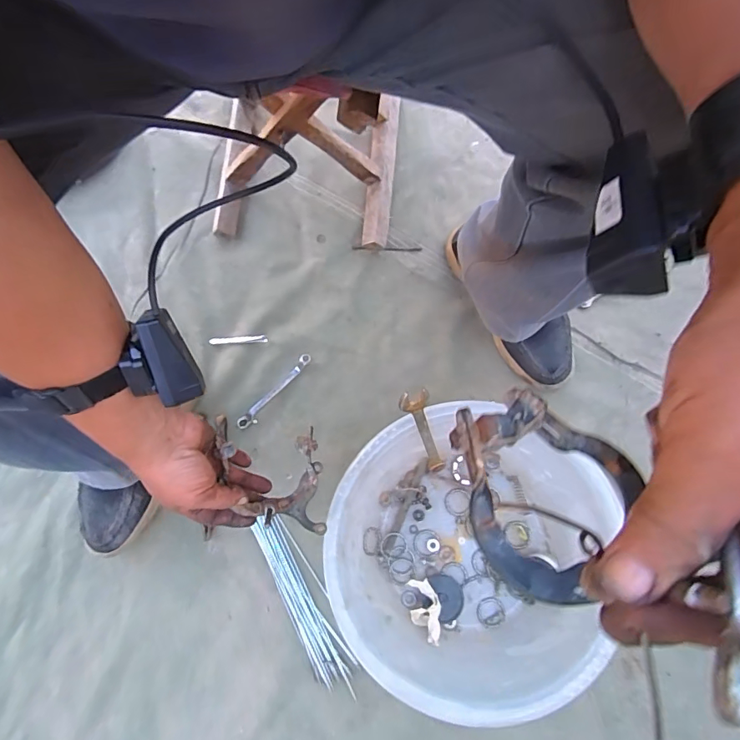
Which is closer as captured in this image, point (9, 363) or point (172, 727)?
point (9, 363)

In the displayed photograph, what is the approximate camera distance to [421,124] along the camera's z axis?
2.443 ft

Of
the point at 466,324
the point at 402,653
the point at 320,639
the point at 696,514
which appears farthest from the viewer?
the point at 466,324

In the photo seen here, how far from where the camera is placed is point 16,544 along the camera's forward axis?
24.25 inches

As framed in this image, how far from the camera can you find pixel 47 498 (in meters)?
0.62

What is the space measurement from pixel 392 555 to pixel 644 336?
48.2 cm

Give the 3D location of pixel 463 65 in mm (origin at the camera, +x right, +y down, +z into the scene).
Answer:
(61, -199, 308)

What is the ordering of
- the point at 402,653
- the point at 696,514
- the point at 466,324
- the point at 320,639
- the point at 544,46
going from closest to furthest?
1. the point at 696,514
2. the point at 544,46
3. the point at 402,653
4. the point at 320,639
5. the point at 466,324

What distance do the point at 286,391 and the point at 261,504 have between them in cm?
23.2

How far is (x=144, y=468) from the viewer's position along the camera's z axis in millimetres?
390

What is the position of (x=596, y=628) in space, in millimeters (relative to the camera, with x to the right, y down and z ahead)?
(246, 280, 504)

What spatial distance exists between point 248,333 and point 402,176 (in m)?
0.34

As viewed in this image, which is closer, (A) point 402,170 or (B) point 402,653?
(B) point 402,653

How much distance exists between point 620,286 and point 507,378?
46.3 cm

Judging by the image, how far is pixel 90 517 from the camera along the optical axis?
58.4 centimetres

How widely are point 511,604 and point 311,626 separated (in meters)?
0.26

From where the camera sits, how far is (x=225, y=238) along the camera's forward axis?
71.5 cm

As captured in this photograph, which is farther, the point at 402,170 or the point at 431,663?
the point at 402,170

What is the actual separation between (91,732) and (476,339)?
0.72m

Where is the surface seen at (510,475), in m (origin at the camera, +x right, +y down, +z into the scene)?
(0.194, 0.146, 0.644)

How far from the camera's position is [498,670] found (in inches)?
21.12

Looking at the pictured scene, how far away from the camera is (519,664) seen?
540mm

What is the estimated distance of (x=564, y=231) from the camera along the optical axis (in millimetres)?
391
